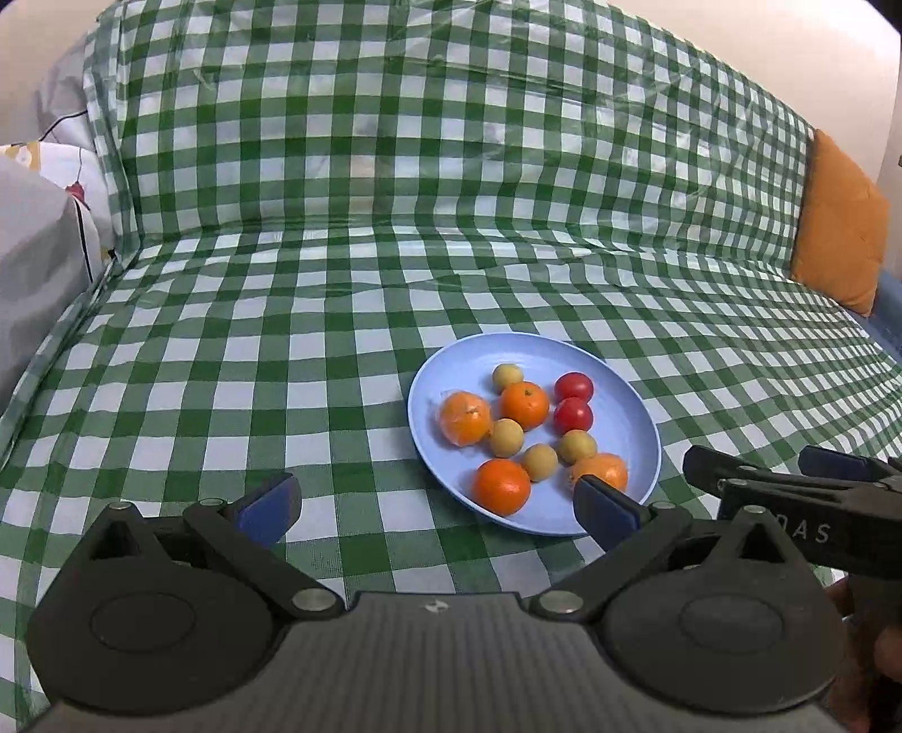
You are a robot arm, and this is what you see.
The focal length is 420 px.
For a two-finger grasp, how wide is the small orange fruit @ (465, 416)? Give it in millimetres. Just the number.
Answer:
38
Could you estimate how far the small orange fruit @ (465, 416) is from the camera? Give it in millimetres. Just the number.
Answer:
290
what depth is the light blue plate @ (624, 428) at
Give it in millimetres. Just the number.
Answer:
329
